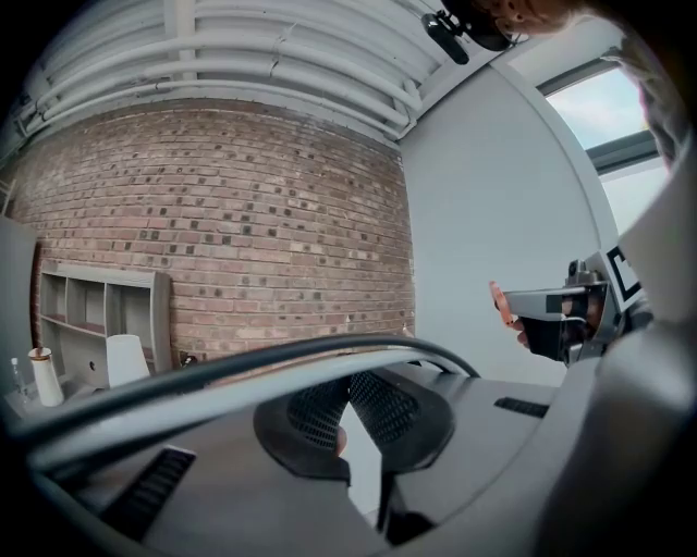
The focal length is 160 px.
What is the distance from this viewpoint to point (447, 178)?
3.163 ft

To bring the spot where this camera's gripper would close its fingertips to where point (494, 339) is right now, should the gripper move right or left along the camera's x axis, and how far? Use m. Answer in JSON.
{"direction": "right", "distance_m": 0.785}

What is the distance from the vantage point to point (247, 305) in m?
0.649

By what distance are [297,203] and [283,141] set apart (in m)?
0.455

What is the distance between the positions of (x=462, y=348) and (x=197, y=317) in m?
1.376

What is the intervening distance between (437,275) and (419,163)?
93.6 centimetres

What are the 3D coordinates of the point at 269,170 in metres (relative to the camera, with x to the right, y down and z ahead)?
(-0.425, -0.571, 0.749)

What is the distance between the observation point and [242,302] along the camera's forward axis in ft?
2.100

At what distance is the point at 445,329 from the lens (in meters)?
0.929

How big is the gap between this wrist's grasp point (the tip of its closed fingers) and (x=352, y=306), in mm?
784

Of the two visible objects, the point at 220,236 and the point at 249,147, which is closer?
the point at 220,236

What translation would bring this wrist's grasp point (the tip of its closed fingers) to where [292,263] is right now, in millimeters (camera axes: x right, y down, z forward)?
(-276, -111, 654)

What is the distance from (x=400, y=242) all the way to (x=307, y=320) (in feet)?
2.638

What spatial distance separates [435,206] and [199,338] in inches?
61.17

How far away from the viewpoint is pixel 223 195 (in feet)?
2.079

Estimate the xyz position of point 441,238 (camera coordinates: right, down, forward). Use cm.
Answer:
(62.4, -24.9, 100.4)

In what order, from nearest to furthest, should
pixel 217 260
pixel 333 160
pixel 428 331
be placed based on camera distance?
pixel 217 260 < pixel 333 160 < pixel 428 331

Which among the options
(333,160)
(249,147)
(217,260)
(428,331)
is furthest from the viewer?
(428,331)

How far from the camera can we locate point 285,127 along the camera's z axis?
81.3 centimetres

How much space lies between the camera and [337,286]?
85.8 cm

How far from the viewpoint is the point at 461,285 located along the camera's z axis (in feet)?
2.892

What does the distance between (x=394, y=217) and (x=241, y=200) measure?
0.967 meters

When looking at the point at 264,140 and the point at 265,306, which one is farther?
the point at 264,140

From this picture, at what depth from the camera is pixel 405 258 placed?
1125 millimetres

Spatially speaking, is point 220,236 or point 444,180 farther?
point 444,180

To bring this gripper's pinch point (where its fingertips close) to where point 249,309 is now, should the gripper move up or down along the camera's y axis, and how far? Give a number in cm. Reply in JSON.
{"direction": "down", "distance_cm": 9.5}

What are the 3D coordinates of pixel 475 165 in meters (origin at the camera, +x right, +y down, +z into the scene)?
(0.822, -0.715, 0.790)
